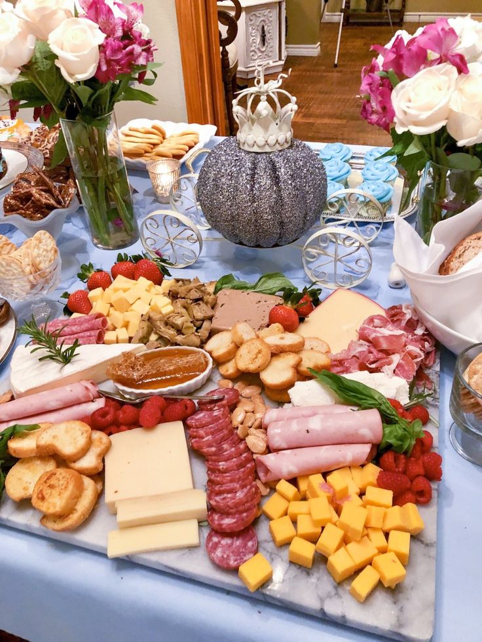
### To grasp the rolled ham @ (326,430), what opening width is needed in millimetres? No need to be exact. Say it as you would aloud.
thirty millimetres

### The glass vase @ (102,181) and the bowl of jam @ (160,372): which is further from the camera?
the glass vase

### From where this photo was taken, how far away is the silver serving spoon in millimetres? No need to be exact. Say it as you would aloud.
seven hundred seventy-two millimetres

